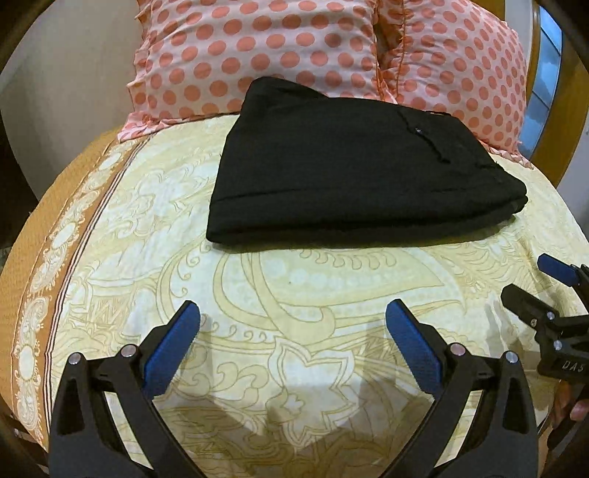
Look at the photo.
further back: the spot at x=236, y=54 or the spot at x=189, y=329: The spot at x=236, y=54
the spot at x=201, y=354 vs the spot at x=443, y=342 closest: The spot at x=443, y=342
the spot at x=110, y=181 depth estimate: 21.0 centimeters
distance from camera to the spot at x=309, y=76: 27.2 centimeters
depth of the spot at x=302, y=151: 19.2 centimeters
